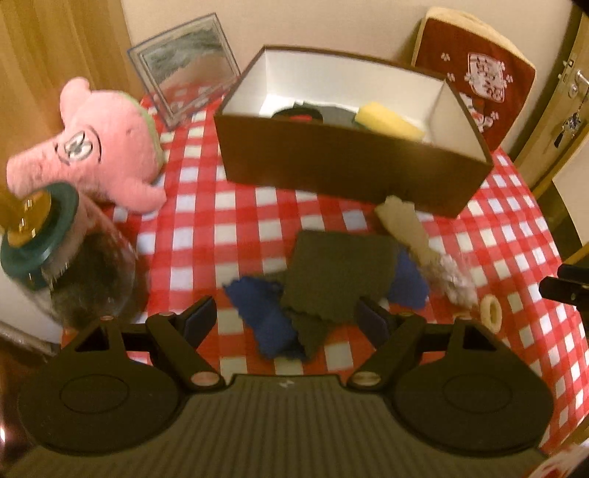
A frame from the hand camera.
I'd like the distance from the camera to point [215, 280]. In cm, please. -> 31.0 cm
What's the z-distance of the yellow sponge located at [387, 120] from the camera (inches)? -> 15.7 in
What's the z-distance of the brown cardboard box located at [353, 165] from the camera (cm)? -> 31.6 cm
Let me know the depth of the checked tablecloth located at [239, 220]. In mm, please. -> 353 mm
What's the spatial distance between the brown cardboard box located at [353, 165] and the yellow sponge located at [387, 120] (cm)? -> 15.7 cm
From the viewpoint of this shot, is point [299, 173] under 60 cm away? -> yes
